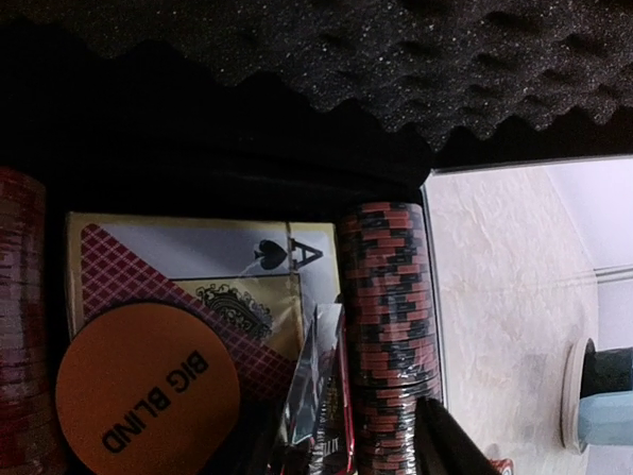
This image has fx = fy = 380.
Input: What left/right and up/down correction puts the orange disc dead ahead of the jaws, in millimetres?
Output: Left by 47 millimeters, up by 22 millimeters.
